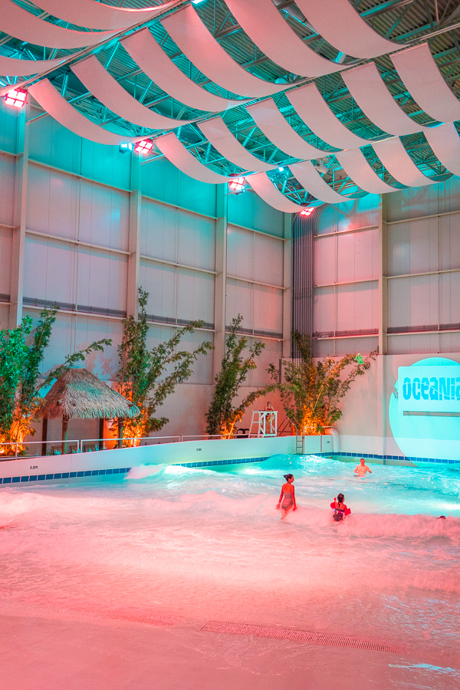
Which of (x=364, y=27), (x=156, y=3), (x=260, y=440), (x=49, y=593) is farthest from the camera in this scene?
(x=260, y=440)

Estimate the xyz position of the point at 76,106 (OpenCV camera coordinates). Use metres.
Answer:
(-4.35, -6.76, 16.62)

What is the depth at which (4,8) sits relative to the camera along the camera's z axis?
9234mm

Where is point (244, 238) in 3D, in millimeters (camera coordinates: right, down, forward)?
(526, -3935, 21781)

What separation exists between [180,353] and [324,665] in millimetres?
14002

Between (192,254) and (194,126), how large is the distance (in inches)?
170

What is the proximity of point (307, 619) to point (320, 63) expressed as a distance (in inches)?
365

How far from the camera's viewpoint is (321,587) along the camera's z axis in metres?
6.33

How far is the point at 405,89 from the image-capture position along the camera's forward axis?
49.7 feet

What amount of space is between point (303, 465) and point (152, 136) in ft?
34.8

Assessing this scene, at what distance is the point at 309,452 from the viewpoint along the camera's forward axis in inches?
774

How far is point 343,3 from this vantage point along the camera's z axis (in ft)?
29.6

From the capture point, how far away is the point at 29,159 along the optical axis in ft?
51.9

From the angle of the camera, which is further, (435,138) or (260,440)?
(260,440)

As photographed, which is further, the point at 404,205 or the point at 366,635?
the point at 404,205

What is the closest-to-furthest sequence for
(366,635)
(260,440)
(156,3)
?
(366,635), (156,3), (260,440)

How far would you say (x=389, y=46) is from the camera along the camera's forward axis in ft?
32.6

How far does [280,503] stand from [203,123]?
913 cm

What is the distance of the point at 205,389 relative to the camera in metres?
19.7

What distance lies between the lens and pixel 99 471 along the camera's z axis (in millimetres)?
13719

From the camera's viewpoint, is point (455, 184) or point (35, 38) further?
point (455, 184)

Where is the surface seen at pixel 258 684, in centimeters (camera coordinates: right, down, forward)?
(17, 197, 341)

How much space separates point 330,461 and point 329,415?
1.84 metres
